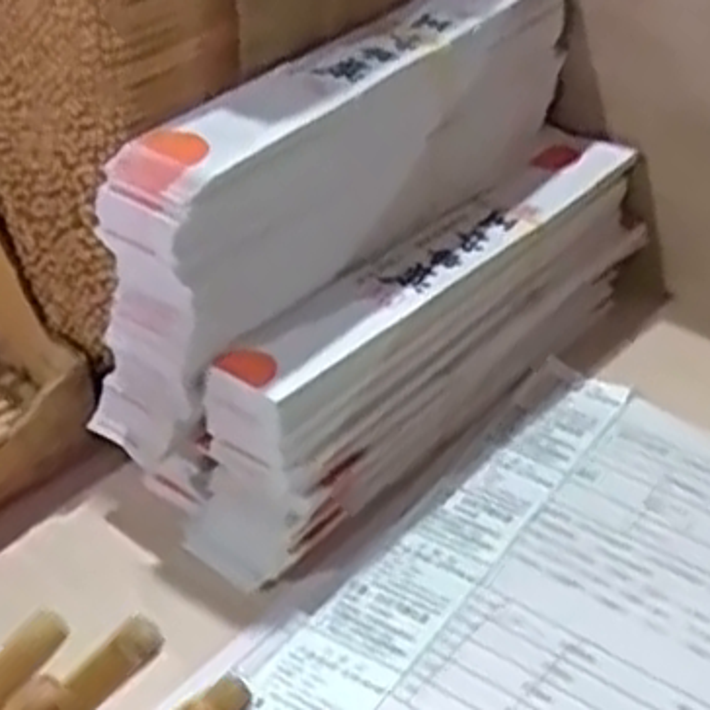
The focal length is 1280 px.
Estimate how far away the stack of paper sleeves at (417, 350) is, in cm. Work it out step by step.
Edges: (185, 526), (637, 156)
Physical size ≈ 29.2 cm
Size in the image = √((637 − 185)² + (526 − 156)²) = 584 px
Distance = focal length × physical size ÷ size in the image = 1280 × 29.2 ÷ 584 = 64.0 cm
